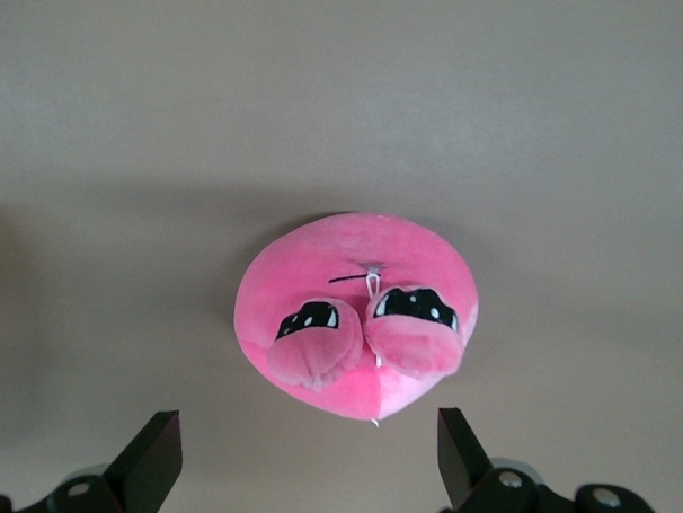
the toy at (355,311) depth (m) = 0.248
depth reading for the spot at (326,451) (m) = 0.448
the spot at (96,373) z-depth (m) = 0.433
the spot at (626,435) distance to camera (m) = 0.438
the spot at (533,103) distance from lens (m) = 0.372
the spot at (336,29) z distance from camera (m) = 0.362
